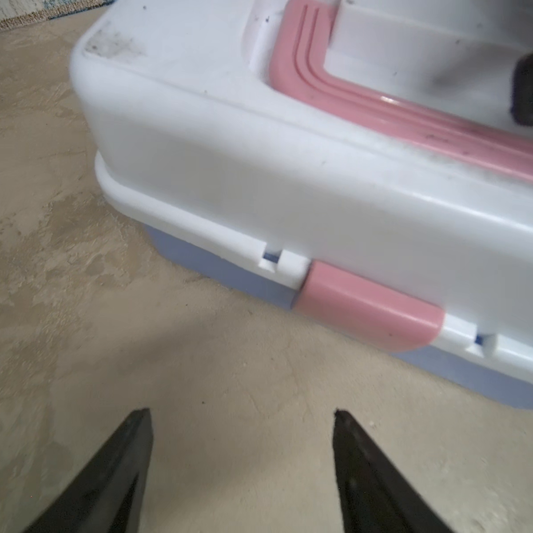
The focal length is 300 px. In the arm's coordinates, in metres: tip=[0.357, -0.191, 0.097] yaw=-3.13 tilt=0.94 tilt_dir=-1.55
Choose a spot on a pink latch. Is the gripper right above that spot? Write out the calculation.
Pink latch: pixel (370, 304)
Spot straight below the gripper: (240, 426)
Gap right in the image ~ 0.048 m
Gap up in the image ~ 0.037 m
Image right, in the arm's axes = (cos(yaw), sin(yaw)) = (cos(-3.13), sin(-3.13)) = (-1.000, -0.012)
Image up, in the arm's axes = (-sin(yaw), cos(yaw)) = (0.012, -1.000)
Move = gap right * image right + gap up * image up = 0.048 * (-1.000, -0.012) + 0.037 * (0.012, -1.000) = (-0.048, -0.038) m
Goal = tip + move = (0.357, -0.191) + (-0.048, -0.038) = (0.309, -0.229) m
Length of the move = sqrt((-0.048)**2 + (-0.038)**2) = 0.061 m
Lined up (within 0.02 m)? 0.061 >= 0.02, so no
